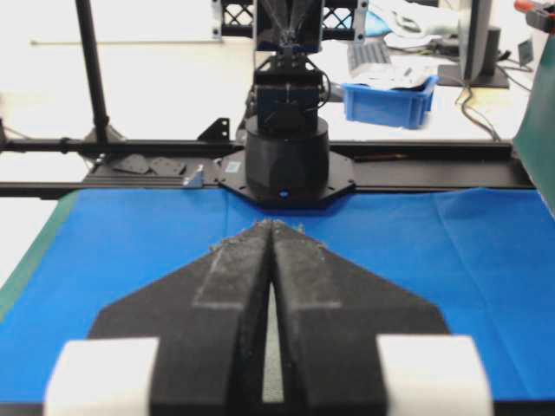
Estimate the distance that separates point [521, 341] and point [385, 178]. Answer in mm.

It comes to 348 millimeters.

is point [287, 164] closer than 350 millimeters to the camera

nope

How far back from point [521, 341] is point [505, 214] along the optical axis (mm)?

The gap is 211 millimeters.

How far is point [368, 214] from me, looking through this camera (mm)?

Depth: 726 millimeters.

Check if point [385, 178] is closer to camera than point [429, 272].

nope

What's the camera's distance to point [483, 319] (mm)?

About 553 millimeters from the camera.

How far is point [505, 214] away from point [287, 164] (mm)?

Estimated: 293 millimeters.

